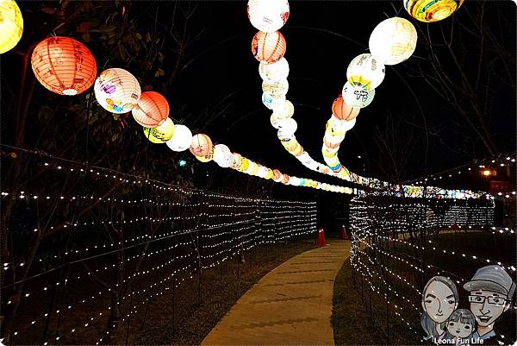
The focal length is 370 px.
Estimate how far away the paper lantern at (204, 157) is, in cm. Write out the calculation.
Endpoints: (194, 156), (213, 149)
Actual size ~ 33.3 cm
Apparent size = sqrt((213 - 194)**2 + (156 - 149)**2) = 20 px
Distance = focal length * actual size / apparent size = 370 * 33.3 / 20 = 616.0 cm
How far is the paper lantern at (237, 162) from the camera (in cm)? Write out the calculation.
Endpoints: (237, 153), (235, 169)
Actual size ~ 35.2 cm
Apparent size = sqrt((237 - 235)**2 + (169 - 153)**2) = 16 px
Distance = focal length * actual size / apparent size = 370 * 35.2 / 16 = 814.0 cm
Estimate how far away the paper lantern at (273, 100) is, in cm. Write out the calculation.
Endpoints: (261, 96), (285, 100)
Actual size ~ 38.0 cm
Apparent size = sqrt((285 - 261)**2 + (100 - 96)**2) = 24 px
Distance = focal length * actual size / apparent size = 370 * 38.0 / 24 = 585.8 cm
